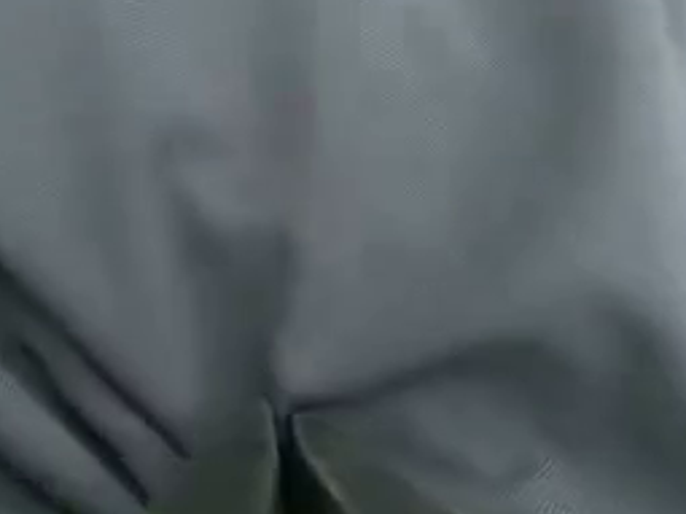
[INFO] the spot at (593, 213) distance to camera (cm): 13
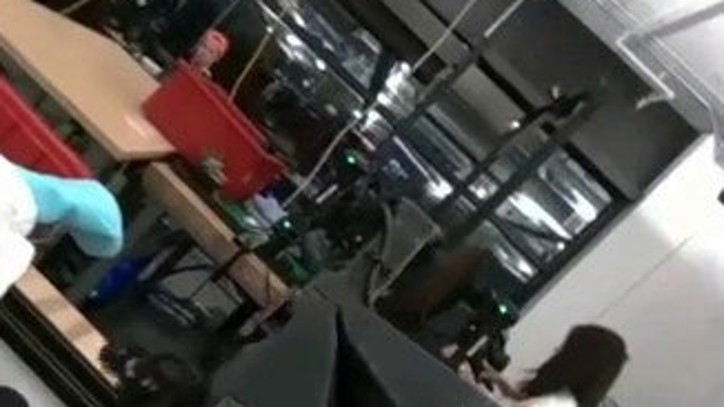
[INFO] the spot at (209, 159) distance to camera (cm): 222
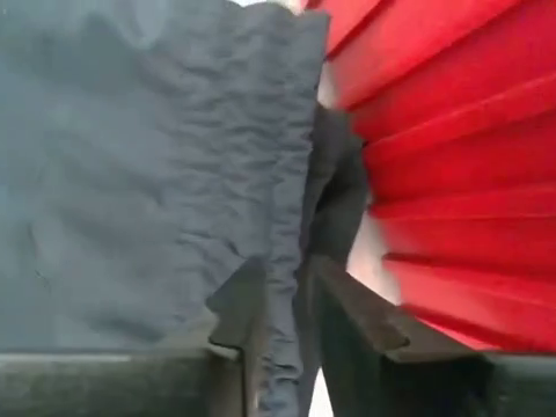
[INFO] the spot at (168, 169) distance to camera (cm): 18
